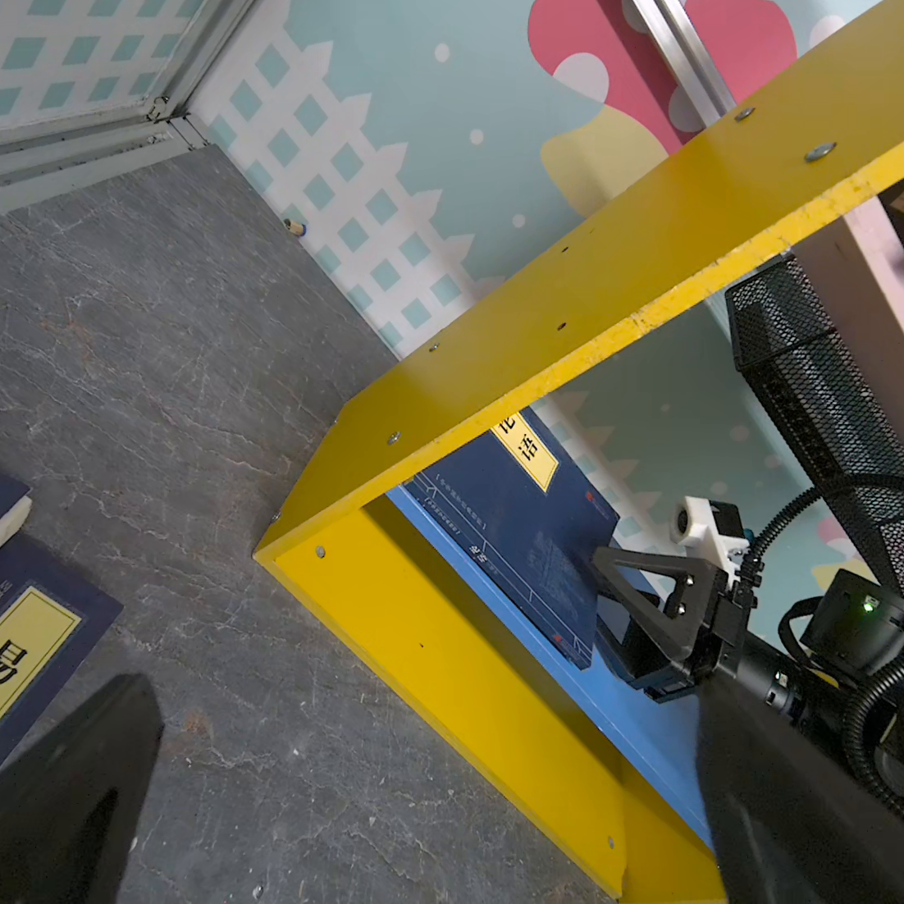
Q: Robot self-check: advance 20 in in gripper direction; still short of the navy book at (506, 491)?
A: no
Q: Determine the left-right offset of the navy book at (506, 491) from the fingertips. Answer in inches.
A: 2.6 in to the right
